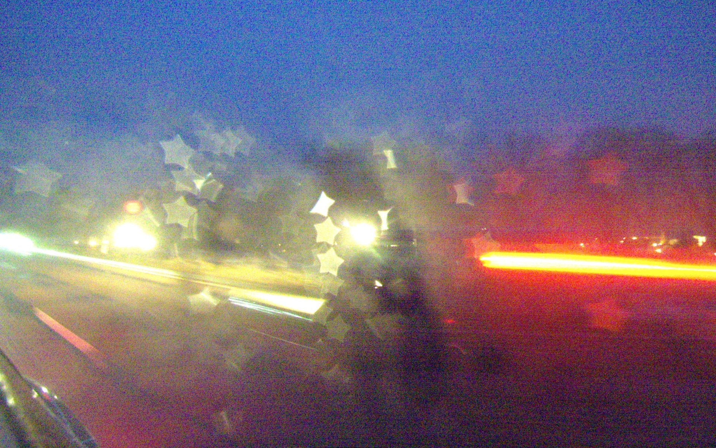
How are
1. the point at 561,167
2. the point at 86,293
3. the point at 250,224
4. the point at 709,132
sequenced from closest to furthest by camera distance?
the point at 86,293 < the point at 709,132 < the point at 561,167 < the point at 250,224

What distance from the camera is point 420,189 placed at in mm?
57749

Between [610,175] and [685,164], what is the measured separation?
1415cm

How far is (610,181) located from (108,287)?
51.5 metres

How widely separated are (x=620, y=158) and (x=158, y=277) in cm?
5031

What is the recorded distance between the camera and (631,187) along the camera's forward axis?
140 feet

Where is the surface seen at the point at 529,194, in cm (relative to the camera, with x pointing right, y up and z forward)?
(2698, 416, 5659)

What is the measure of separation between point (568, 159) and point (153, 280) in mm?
57277

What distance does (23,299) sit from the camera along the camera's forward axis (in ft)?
27.8

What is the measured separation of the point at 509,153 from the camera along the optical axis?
171 ft

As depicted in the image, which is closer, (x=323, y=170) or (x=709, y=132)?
(x=709, y=132)

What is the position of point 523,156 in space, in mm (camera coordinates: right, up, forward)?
(24542, 9249, 53443)

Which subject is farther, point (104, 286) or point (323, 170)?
point (323, 170)

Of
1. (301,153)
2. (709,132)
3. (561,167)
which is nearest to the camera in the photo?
(709,132)

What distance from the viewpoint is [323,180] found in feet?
203

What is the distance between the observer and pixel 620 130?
44.8 metres

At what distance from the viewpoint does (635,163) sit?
4356 cm

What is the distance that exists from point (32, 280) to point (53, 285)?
6.32 ft

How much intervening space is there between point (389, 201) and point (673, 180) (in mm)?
44005

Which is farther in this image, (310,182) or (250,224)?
(250,224)

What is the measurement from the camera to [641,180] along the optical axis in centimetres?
4204

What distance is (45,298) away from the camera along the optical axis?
27.6 feet

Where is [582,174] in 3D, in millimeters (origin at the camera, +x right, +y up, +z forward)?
(30084, 6134, 48705)
